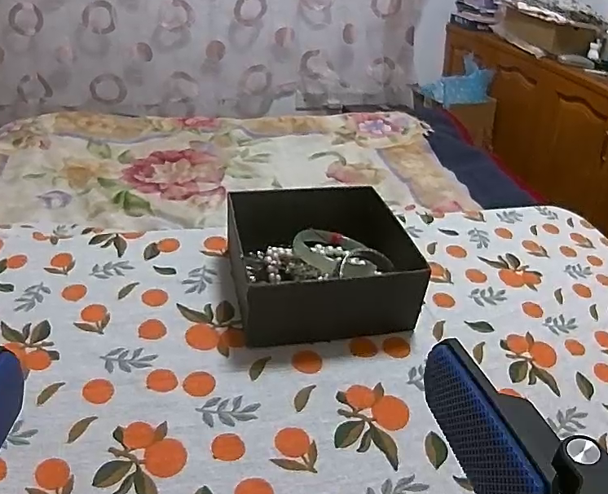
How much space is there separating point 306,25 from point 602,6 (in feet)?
4.434

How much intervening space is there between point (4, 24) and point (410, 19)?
181.8 centimetres

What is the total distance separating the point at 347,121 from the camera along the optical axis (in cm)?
154.2

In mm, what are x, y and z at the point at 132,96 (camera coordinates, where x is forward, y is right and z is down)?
(2032, -742, -657)

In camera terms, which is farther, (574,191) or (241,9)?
(241,9)

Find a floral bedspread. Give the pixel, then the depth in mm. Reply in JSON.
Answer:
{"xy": [193, 160], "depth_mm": 1249}

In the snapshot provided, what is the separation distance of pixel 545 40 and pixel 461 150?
72.0 centimetres

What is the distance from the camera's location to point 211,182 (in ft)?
3.812

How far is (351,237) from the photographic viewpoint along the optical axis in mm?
452

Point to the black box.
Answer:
(328, 276)

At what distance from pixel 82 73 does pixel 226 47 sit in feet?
2.111

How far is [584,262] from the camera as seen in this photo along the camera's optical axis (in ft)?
1.526

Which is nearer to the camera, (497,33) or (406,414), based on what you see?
(406,414)

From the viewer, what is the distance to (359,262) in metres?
0.394

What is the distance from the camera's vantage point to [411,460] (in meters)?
0.274

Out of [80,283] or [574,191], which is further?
[574,191]

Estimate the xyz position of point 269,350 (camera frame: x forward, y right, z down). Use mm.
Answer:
(343, -23, 72)

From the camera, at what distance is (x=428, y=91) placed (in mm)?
2077

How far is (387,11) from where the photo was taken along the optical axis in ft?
6.839

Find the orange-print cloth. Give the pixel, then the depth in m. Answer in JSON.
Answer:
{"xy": [226, 467], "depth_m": 0.261}
